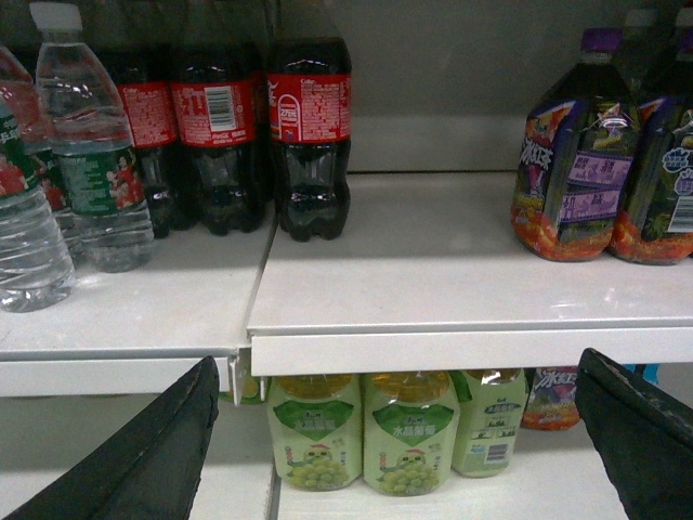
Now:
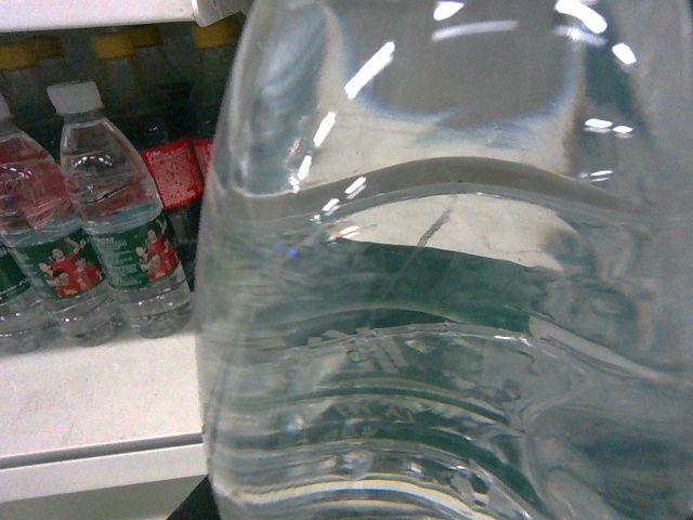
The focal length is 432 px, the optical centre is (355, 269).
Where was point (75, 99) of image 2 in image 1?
[56, 17]
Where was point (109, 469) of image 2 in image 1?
[41, 377]
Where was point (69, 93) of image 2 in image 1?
[51, 11]
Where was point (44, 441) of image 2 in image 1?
out of view
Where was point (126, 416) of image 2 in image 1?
[68, 333]
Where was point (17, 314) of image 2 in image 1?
out of view
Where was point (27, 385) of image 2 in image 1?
out of view
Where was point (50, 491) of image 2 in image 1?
out of view
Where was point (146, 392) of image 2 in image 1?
[93, 316]
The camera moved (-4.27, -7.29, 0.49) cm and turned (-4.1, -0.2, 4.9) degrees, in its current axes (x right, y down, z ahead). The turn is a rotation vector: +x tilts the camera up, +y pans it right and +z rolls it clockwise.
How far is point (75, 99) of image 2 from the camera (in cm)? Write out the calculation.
In image 1: (56, 17)
Lens distortion: small
With the camera's turn undone = (56, 17) rotated by (4.1, 0.2, -4.9) degrees = (23, 3)
Disparity in y = 3 - 99 = -96 px
Pixels from centre = 3 - 269 = -266 px
Depth = (focal length * move down - pixels from centre * move ahead) / disparity = (432 * (-7.29) - (-266) * 0.49) / (-96) = (-3149.28 - (-130.34)) / (-96) = -3018.94 / (-96) = 31.4 cm
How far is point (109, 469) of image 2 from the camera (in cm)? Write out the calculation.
In image 1: (41, 377)
Lens distortion: small
With the camera's turn undone = (41, 377) rotated by (4.1, 0.2, -4.9) degrees = (58, 370)
Disparity in y = 370 - 469 = -99 px
Pixels from centre = 370 - 269 = 101 px
Depth = (focal length * move down - pixels from centre * move ahead) / disparity = (432 * (-7.29) - 101 * 0.49) / (-99) = (-3149.28 - 49.49) / (-99) = -3198.77 / (-99) = 32.3 cm
